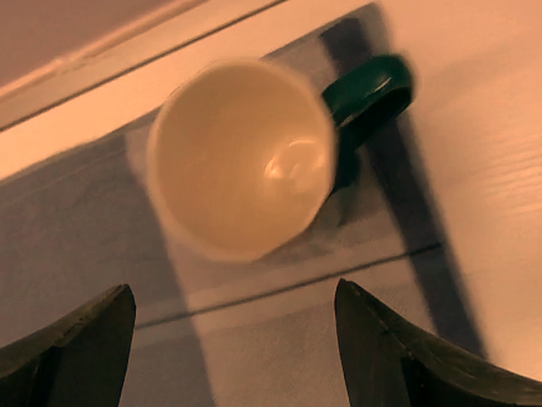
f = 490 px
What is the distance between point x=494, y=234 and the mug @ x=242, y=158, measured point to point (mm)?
149 mm
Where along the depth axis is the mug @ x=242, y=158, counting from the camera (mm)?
210 mm
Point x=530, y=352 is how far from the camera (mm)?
264 mm
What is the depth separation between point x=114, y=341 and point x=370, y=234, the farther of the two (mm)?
166 mm
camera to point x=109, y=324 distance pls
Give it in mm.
121 mm
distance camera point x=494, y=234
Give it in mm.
269 mm
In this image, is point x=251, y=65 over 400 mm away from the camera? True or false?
False
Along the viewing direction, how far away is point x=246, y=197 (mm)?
211 mm
